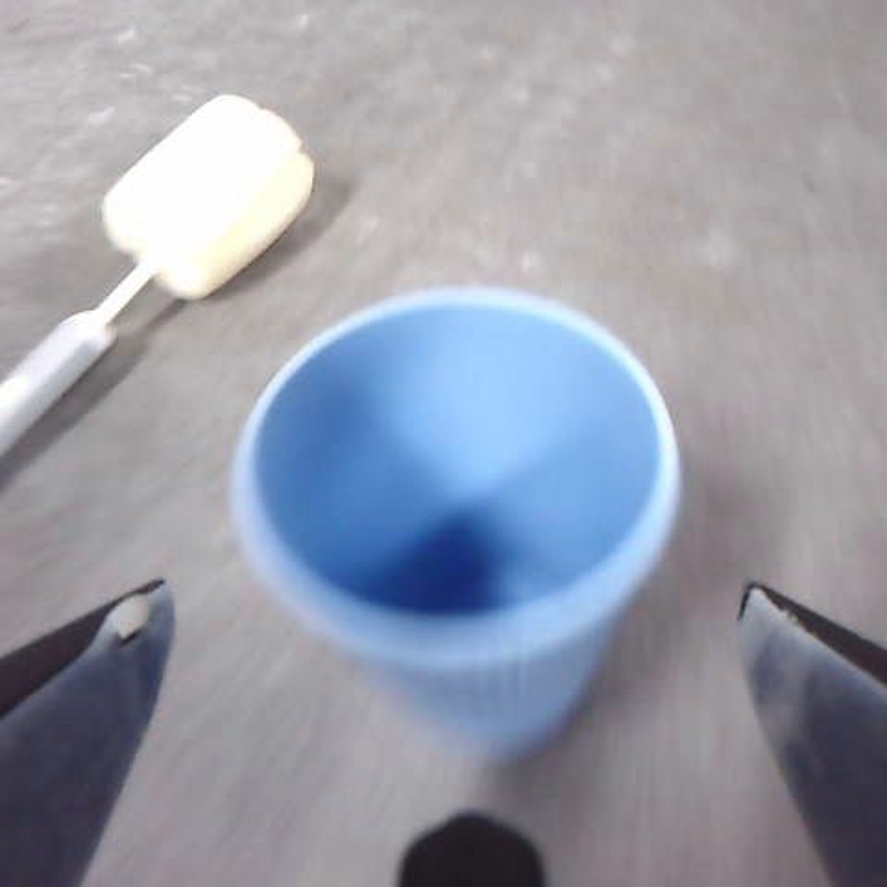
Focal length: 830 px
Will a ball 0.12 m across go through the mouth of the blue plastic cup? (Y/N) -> N
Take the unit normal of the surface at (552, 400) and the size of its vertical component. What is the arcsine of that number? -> around 9 deg
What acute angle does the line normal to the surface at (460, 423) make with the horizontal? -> around 10 deg
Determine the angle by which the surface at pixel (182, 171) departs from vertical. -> around 71 deg
